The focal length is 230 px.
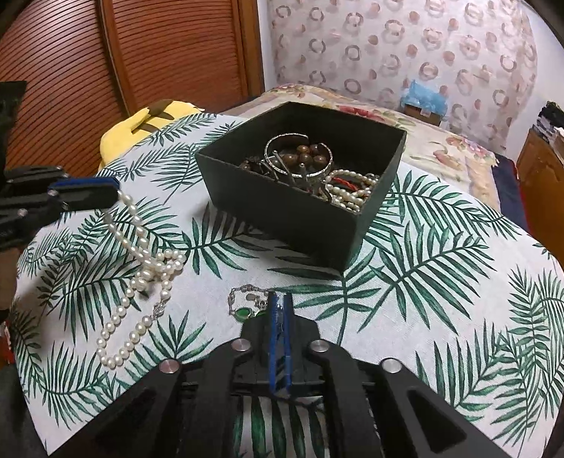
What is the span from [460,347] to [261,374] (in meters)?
0.134

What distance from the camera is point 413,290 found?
5.31 inches

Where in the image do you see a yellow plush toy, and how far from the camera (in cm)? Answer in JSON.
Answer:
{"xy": [150, 117], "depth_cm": 56.9}

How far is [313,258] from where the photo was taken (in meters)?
0.158

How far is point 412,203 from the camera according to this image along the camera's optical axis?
0.189 m

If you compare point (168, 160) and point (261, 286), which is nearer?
point (261, 286)

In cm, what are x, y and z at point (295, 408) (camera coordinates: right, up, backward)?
(0.7, -9.5, -9.6)

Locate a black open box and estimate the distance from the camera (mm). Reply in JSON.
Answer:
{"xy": [291, 214], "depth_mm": 139}

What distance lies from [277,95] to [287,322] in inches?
51.22

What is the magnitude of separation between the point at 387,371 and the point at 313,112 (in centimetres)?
22.2

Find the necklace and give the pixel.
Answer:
(143, 263)

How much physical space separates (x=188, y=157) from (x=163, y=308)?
20.1 cm

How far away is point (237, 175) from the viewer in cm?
14.3

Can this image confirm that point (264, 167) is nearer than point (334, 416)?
No

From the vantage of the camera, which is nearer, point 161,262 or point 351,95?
point 161,262

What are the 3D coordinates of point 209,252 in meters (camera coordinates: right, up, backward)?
(-0.055, -0.018, -0.168)

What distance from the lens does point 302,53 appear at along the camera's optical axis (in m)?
1.626

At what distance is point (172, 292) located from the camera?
5.79 inches

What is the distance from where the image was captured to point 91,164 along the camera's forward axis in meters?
0.628

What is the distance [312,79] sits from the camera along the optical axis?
1789mm
